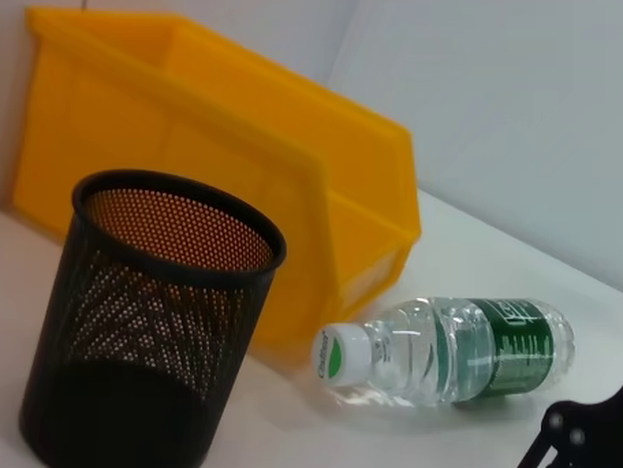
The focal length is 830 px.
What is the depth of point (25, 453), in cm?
32.7
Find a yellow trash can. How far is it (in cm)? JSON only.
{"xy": [133, 89], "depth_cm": 43.6}
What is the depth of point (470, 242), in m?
0.759
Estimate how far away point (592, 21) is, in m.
0.777
